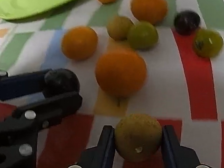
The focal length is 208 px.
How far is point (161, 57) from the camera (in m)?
0.193
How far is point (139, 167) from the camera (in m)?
0.133
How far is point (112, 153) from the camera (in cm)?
10.1
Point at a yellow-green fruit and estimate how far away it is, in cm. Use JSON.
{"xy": [138, 137], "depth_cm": 10.2}
